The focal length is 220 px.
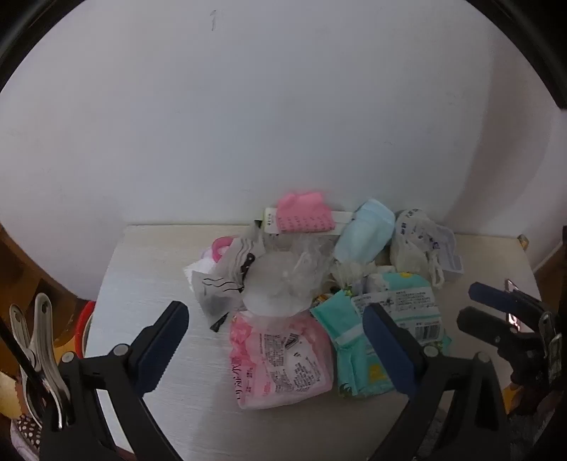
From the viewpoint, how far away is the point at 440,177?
269mm

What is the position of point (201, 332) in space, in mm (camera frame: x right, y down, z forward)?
(-92, 110, 235)

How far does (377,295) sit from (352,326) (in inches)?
2.26

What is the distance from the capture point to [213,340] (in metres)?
0.231

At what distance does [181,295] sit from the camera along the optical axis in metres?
0.263

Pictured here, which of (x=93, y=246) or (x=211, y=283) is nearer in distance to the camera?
(x=211, y=283)

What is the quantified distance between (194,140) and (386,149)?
248 mm

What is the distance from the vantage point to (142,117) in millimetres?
194

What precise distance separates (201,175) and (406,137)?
0.285m

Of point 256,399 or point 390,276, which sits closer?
point 256,399

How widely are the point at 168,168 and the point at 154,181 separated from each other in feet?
0.118

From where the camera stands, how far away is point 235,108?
0.204m

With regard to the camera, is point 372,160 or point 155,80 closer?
point 155,80

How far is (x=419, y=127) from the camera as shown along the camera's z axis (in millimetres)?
210

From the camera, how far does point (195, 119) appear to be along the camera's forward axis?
21.0cm

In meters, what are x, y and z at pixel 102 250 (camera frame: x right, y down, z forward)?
(-0.444, 0.022, 0.418)

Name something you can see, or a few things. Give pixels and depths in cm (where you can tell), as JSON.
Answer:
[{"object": "folded pink cloth", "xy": [305, 213], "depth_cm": 29.9}, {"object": "crumpled clear plastic bag", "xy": [284, 280]}, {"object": "light blue roll", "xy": [365, 234], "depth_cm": 27.9}, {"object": "table", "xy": [142, 291], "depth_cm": 26.0}, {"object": "pink packet", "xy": [280, 365], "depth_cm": 21.4}]

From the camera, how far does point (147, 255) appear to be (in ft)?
0.973
